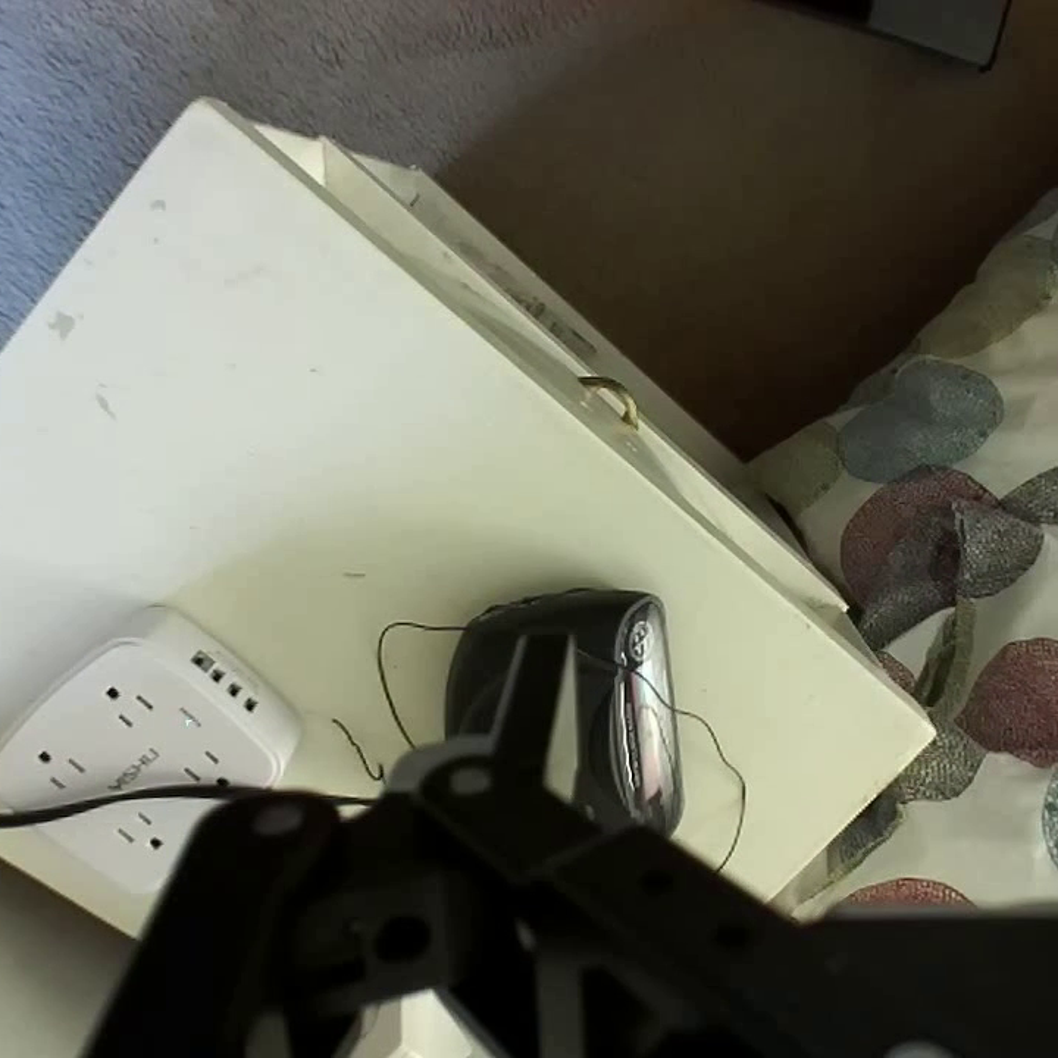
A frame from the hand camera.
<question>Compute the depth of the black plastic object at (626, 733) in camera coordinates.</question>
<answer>The black plastic object at (626, 733) sits about 48.8 cm away.</answer>
